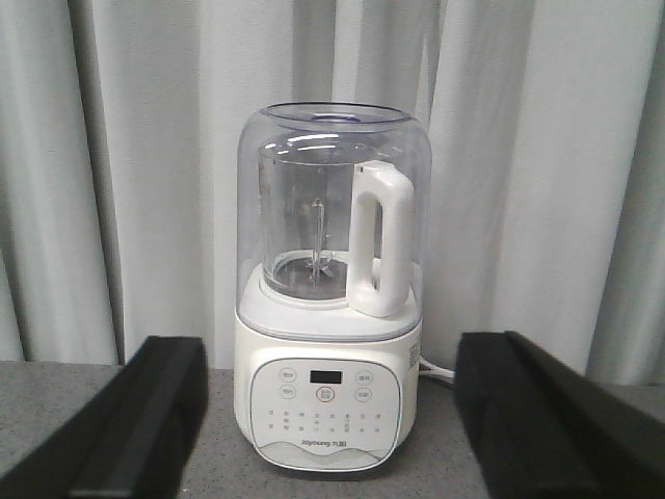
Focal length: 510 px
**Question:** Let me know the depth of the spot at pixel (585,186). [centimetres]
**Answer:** 62.2 cm.

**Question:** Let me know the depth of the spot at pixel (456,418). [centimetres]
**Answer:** 63.3 cm.

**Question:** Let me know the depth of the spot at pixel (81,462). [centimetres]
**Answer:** 7.2 cm.

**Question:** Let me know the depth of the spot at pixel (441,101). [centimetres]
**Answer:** 59.8 cm.

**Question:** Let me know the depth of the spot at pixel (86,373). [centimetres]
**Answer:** 69.6 cm.

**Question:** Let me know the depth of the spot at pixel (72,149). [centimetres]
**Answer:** 61.0 cm.

